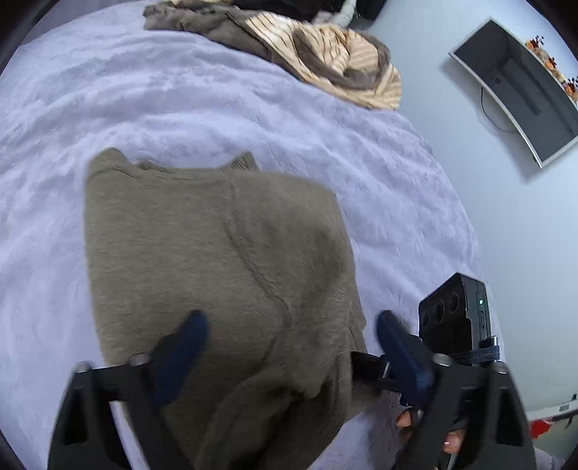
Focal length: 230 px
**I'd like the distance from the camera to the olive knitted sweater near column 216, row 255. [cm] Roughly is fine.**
~17 cm

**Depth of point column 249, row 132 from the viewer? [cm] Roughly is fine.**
~25 cm

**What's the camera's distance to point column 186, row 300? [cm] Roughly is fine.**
~14 cm

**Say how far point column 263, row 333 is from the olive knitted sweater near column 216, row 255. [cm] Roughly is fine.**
~7 cm

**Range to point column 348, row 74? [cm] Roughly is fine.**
~40 cm

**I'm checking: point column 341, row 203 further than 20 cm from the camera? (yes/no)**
yes

